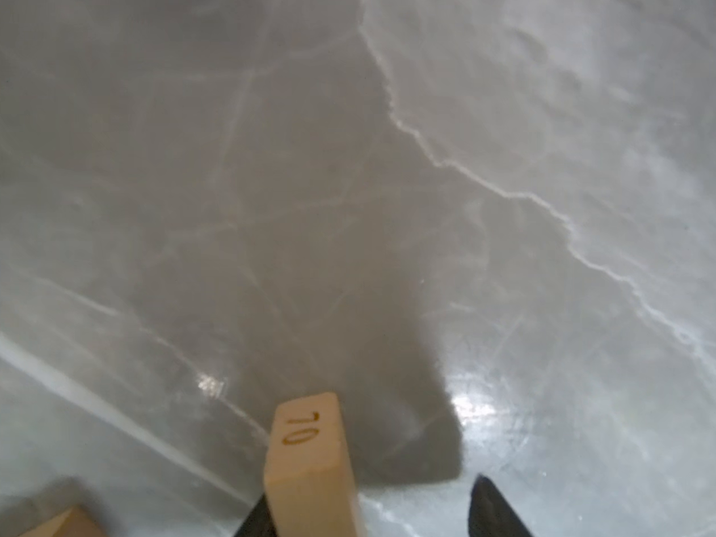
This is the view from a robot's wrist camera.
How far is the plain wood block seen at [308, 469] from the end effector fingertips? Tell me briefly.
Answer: The distance from the fingertips to the plain wood block seen at [308, 469] is 0.030m.
